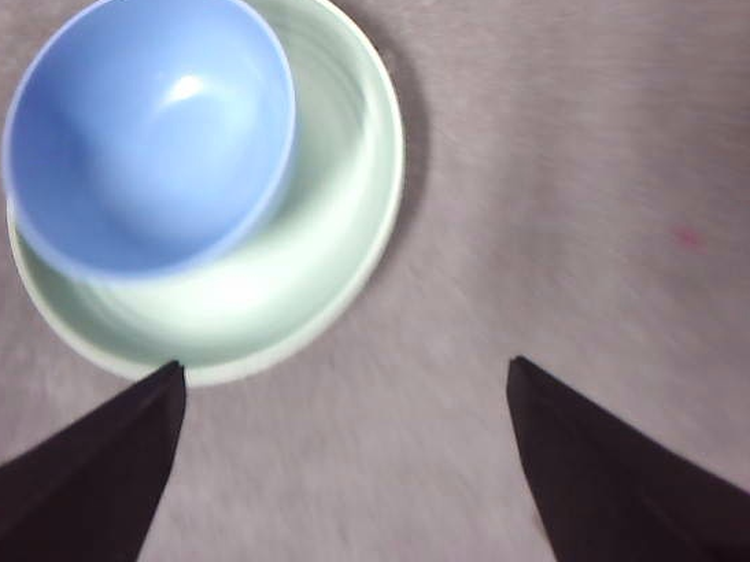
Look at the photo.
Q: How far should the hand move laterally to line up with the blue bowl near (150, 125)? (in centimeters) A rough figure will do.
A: left 11 centimeters
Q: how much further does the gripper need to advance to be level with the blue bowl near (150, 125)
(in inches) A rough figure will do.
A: 9 inches
